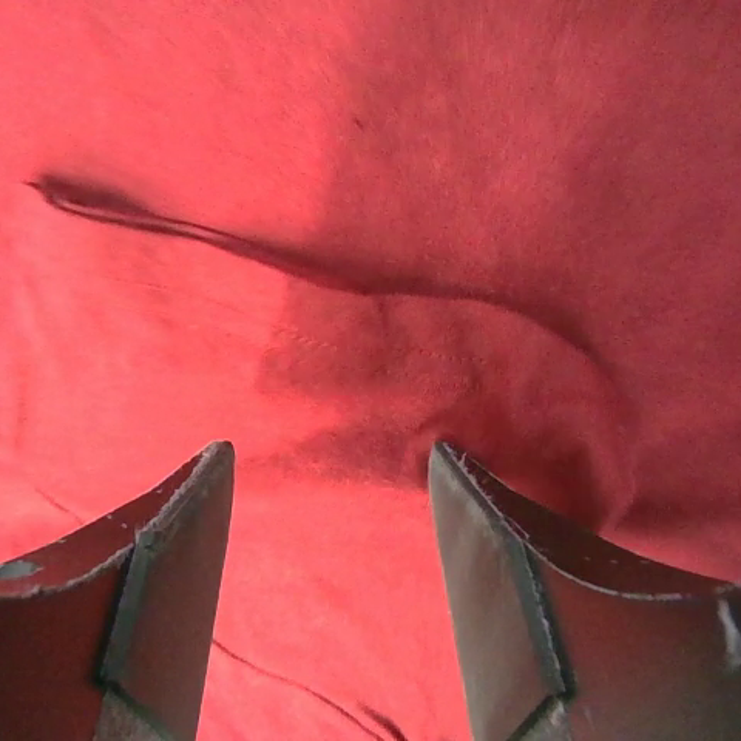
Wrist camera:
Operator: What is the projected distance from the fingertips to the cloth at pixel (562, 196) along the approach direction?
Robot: 2.7 cm.
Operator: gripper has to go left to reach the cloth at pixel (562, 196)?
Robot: No.
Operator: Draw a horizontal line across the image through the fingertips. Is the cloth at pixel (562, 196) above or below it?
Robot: Above.
